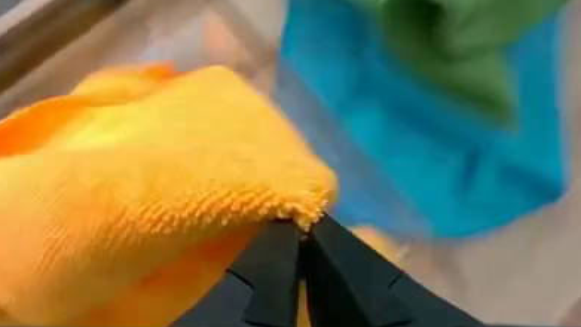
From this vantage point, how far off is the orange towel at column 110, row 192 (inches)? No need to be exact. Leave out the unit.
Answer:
4
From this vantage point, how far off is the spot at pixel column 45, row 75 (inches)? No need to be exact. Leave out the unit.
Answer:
12
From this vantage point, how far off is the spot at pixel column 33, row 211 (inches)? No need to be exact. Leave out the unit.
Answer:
4
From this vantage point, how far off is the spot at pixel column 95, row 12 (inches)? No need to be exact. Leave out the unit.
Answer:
12
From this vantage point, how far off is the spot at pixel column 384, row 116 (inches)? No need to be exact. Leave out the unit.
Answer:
11
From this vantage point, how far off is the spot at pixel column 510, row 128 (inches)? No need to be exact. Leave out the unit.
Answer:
11
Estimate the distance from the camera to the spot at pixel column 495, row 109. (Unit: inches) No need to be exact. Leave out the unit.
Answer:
11
